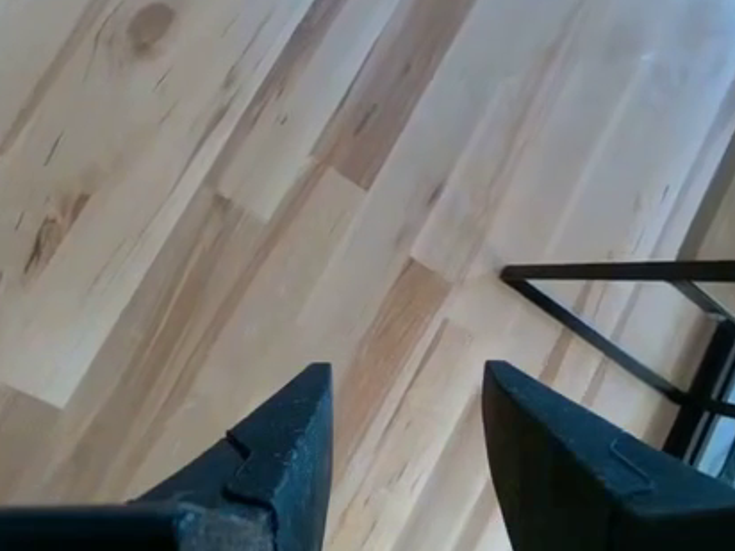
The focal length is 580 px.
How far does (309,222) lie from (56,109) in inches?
5.80

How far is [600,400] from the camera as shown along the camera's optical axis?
0.440 meters

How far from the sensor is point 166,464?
324mm

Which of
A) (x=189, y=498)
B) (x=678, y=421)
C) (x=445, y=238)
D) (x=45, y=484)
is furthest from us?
(x=678, y=421)

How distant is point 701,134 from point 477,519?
0.350 m

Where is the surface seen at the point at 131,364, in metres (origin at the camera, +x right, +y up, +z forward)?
(-0.131, -0.049, 0.315)

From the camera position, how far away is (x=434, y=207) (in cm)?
38.2

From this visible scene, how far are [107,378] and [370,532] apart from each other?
19.1 centimetres

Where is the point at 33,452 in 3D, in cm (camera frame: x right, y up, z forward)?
(-17.7, -9.3, 29.8)

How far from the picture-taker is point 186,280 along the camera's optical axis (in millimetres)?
325

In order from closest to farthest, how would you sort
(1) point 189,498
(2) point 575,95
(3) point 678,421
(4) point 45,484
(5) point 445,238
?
(1) point 189,498
(4) point 45,484
(5) point 445,238
(2) point 575,95
(3) point 678,421

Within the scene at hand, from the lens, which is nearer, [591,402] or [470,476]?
[470,476]

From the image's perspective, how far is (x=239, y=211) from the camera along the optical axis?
33.5 centimetres

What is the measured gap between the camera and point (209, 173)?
1.076ft

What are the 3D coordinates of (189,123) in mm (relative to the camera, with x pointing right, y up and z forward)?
(-99, 85, 323)

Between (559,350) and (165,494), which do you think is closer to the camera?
(165,494)

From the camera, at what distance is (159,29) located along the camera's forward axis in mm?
316

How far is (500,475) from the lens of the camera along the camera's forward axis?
3.69 inches

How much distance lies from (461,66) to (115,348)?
277 millimetres

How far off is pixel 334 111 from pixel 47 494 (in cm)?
26.9

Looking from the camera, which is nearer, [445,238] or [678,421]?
[445,238]

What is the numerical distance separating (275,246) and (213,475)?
0.286 metres

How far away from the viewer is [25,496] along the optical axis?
29.7cm
